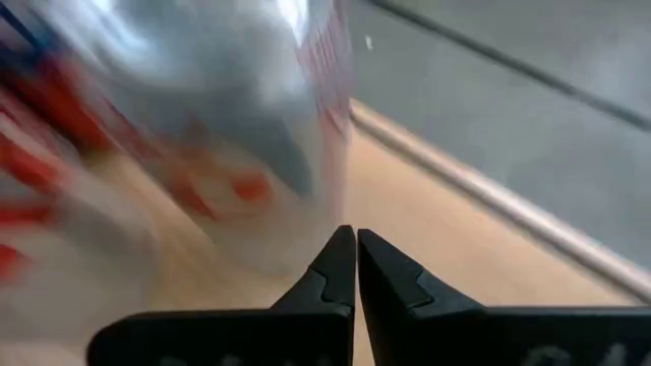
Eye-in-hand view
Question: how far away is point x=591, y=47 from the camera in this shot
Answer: About 156 cm from the camera.

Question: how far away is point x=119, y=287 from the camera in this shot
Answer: About 16 cm from the camera.

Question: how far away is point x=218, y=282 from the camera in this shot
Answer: About 16 cm from the camera.

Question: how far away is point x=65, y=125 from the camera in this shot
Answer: About 16 cm from the camera.

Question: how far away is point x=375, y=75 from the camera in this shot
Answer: About 148 cm from the camera.

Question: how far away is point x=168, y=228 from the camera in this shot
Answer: About 17 cm from the camera.

